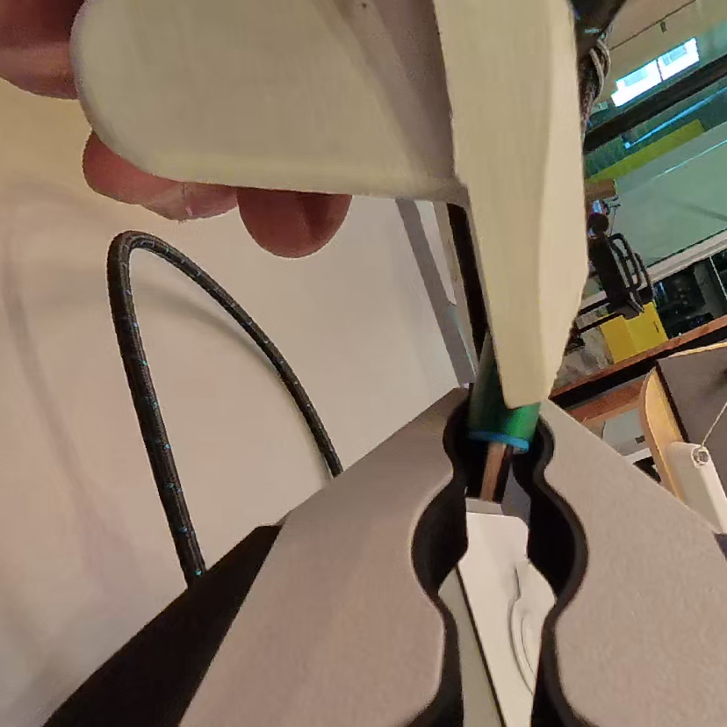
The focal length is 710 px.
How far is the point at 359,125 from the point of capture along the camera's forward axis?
0.307 feet

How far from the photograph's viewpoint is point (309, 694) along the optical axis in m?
0.071

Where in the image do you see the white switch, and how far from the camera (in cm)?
(500, 591), 50.3 cm

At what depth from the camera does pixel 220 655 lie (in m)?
0.077

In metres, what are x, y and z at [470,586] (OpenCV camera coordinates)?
(0.077, 0.156, 0.467)

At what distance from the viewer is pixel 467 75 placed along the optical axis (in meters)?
0.086

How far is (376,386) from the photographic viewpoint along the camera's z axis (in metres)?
0.494

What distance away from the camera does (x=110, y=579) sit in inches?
10.20

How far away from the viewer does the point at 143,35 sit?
9.7cm

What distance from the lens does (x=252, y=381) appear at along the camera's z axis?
1.256ft
